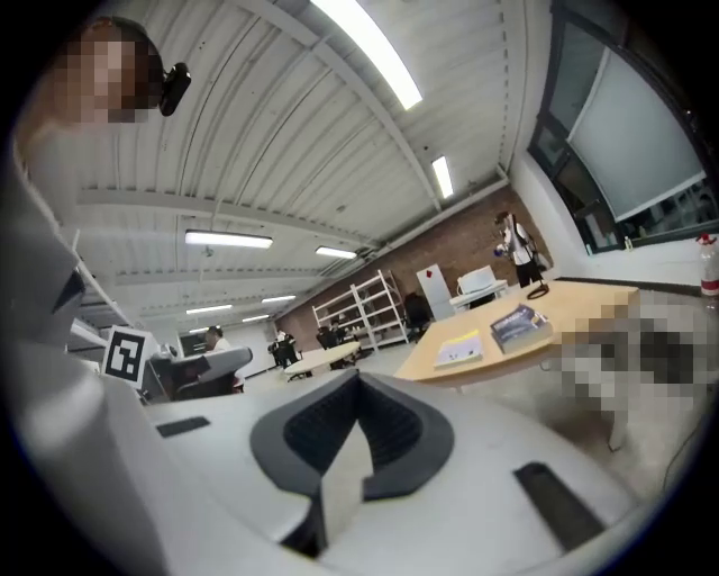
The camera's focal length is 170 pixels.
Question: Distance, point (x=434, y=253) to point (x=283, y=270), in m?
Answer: About 3.971 m.

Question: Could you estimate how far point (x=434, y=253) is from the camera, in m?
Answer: The camera is 4.074 m from point (x=434, y=253).

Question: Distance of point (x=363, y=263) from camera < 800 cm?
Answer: yep

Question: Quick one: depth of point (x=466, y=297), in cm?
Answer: Roughly 206.6 cm from the viewpoint.

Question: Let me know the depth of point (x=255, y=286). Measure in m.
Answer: About 4.487 m.

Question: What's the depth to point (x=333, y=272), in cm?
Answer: Looks like 527.9 cm.

